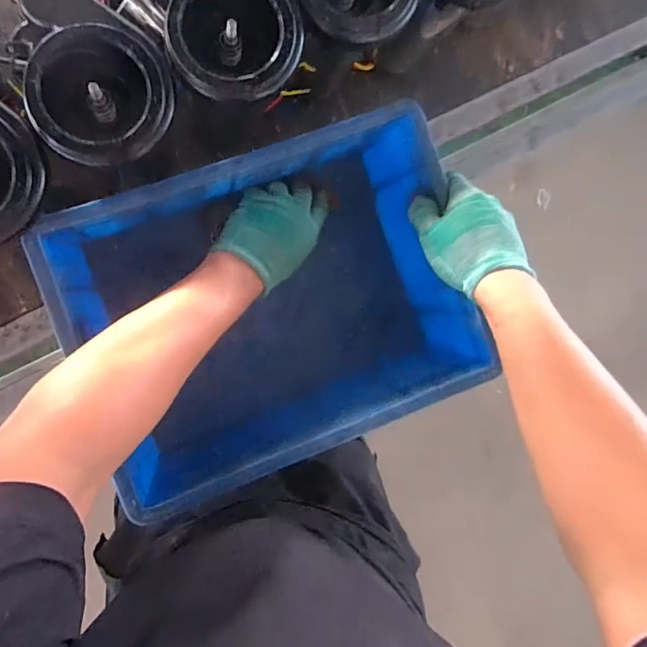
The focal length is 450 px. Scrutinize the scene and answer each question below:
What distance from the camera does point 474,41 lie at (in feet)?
2.01

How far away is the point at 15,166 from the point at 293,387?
1.308ft

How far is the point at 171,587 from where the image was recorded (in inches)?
13.76

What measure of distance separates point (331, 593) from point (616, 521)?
0.20 meters

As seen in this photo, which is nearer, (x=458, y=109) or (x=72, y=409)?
(x=72, y=409)

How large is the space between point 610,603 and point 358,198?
458 millimetres

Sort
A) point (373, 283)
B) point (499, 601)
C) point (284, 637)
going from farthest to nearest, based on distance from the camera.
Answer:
point (499, 601) > point (373, 283) > point (284, 637)

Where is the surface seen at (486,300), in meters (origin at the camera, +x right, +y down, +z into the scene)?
(0.139, -0.023, 0.425)

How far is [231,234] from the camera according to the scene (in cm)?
44.9

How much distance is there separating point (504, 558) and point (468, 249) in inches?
40.01

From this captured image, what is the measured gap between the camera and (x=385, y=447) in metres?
1.34

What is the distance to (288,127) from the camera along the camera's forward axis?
1.872ft

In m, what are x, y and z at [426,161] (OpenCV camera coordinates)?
(0.101, -0.169, 0.473)

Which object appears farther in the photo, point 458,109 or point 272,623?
point 458,109

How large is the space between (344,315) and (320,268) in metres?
0.07

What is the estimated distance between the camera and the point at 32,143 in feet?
1.08

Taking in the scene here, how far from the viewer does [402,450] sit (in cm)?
132.4

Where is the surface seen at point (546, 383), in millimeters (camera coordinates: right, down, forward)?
(171, 44, 390)

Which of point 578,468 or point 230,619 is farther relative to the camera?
point 578,468

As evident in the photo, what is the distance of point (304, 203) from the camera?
48.5cm

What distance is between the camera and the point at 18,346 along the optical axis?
1.624 feet

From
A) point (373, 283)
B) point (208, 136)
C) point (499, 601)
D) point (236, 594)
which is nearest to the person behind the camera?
point (236, 594)

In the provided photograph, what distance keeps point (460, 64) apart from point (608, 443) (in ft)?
1.65
